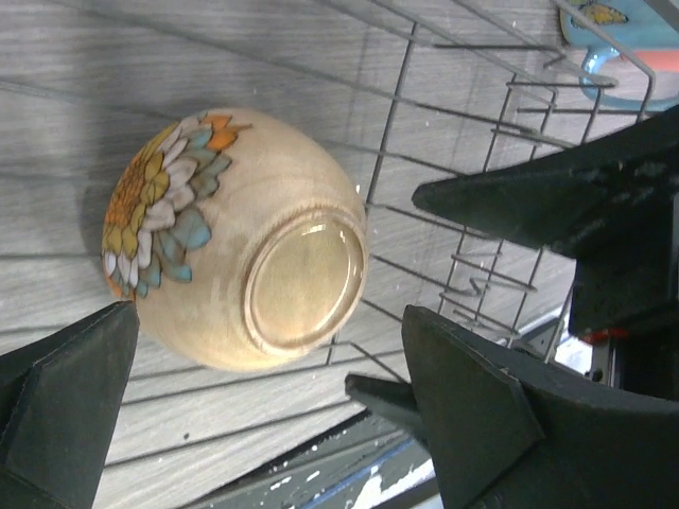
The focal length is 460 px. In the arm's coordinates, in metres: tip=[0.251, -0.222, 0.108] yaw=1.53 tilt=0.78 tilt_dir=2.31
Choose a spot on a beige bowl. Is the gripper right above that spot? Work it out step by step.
Beige bowl: at (233, 246)
Going straight down, the gripper lands at: (251, 301)
Gap right in the image ~ -0.005 m
Gap up in the image ~ 0.020 m
Image right, in the arm's axes = (cos(yaw), sin(yaw)) = (cos(1.53), sin(1.53)) = (0.041, 0.999)
Image up, in the arm's axes = (-sin(yaw), cos(yaw)) = (-0.999, 0.041)
Move = gap right * image right + gap up * image up = -0.005 * (0.041, 0.999) + 0.020 * (-0.999, 0.041) = (-0.020, -0.004) m
New position = tip + move = (0.251, -0.222) + (-0.020, -0.004) = (0.231, -0.226) m
Length of the move = sqrt((-0.020)**2 + (-0.004)**2) = 0.02040 m
Lined up (within 0.02 m)? 0.02040 >= 0.02, so no
